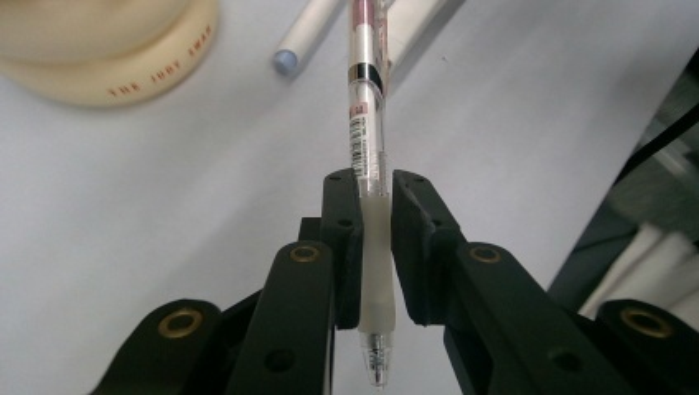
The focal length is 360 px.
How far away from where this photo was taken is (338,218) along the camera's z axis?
8.1 centimetres

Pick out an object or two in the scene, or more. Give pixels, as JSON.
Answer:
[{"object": "clear pen", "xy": [366, 140]}]

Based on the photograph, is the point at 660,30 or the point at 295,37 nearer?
the point at 295,37

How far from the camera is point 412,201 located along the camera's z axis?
0.089m

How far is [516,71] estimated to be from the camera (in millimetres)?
212

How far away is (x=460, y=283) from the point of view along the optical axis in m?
0.072

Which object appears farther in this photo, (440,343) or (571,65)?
(571,65)

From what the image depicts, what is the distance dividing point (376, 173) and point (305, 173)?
0.085 m

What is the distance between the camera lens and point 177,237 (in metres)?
0.160

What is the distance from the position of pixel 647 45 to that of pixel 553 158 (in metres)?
0.118

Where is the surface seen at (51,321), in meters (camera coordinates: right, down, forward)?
(-0.121, 0.051, 0.144)

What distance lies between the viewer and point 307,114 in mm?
184

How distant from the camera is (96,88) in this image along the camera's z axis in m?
0.144

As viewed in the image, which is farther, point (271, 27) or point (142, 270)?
point (271, 27)

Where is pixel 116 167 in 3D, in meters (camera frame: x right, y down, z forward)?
(-0.106, -0.014, 0.162)

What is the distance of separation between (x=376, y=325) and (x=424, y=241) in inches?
1.11

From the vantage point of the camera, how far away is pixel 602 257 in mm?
202

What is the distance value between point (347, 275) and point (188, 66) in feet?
0.444
